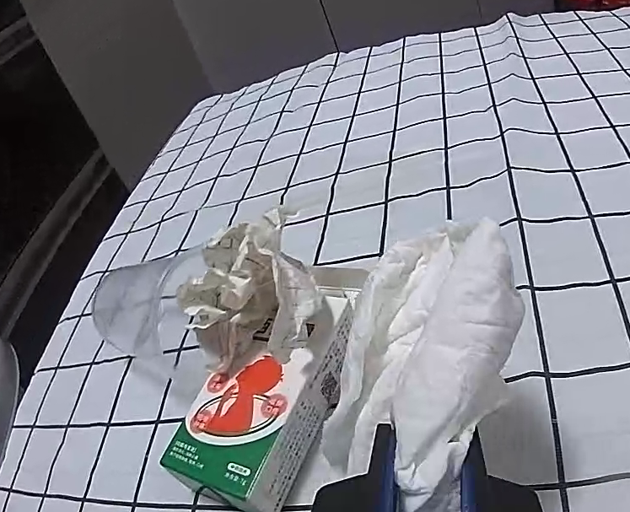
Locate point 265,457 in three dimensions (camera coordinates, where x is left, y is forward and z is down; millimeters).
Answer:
(21, 183, 74)

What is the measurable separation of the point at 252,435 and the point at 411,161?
21.8cm

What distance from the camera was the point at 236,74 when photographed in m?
1.31

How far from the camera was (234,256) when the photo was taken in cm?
21.2

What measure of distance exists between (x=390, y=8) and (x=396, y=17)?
0.03m

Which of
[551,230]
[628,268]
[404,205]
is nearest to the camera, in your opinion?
[628,268]

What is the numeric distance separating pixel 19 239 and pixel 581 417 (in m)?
0.77

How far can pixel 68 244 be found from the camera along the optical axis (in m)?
0.79

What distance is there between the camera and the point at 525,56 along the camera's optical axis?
417 millimetres

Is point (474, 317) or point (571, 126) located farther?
point (571, 126)

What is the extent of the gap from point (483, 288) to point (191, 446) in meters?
0.14

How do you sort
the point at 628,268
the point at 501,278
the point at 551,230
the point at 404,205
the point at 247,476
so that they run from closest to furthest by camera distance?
the point at 501,278, the point at 247,476, the point at 628,268, the point at 551,230, the point at 404,205

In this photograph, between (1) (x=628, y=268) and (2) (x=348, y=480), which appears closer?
(2) (x=348, y=480)

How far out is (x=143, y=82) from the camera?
1052mm

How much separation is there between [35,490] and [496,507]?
0.932 ft

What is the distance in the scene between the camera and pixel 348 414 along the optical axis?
131 millimetres

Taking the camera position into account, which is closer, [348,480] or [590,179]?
[348,480]

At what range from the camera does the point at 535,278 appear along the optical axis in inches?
8.88

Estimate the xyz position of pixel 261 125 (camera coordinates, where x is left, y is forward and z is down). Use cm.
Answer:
(5.4, 49.2, -12.6)

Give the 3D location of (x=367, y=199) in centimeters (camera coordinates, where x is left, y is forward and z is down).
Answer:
(-3.2, 32.8, -3.6)

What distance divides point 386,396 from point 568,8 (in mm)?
1062

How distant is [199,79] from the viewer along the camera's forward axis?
1.27m

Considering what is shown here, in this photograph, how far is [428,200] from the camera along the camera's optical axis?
0.30 m
